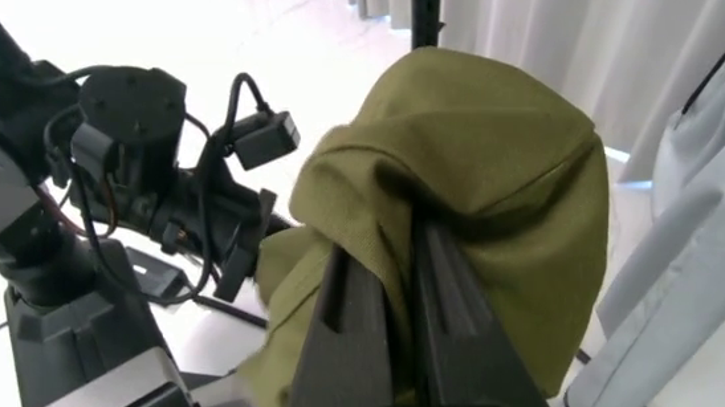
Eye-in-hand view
I need to know if point 468,9 is closer than 40 in to the camera. Write 1 for yes and 0 for no.
0
the depth at point 268,130?
15.2 in
What's the z-distance of point 709,5 from the camera?
34.9 in
How much distance separates the camera from point 244,65?
69.9 in
Point 248,56 — depth?
71.9 in
Report the depth value at point 245,322.
39.9 in
What's the distance between point 709,5 and point 244,65?
59.3 in
How far would I have to move to get from point 468,9 to point 248,56 in a straight line?
36.4 in
